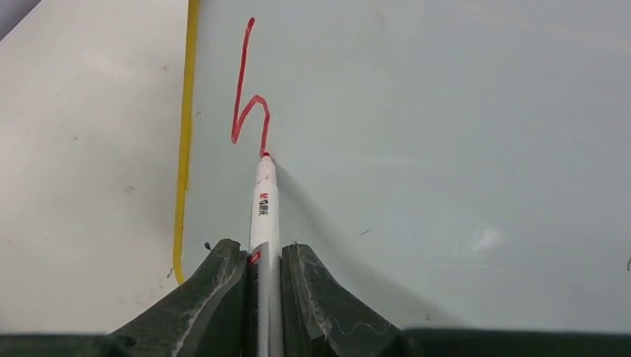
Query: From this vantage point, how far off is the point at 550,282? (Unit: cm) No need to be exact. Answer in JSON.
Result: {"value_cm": 16}
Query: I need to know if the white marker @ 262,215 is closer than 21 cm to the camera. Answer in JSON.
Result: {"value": true}
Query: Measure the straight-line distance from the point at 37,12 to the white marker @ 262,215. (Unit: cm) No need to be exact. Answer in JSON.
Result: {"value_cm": 48}
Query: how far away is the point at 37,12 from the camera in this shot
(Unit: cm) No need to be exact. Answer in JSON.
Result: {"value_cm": 50}
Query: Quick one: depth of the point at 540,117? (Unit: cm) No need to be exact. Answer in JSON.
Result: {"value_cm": 15}
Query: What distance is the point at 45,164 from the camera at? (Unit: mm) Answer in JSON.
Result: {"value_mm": 392}
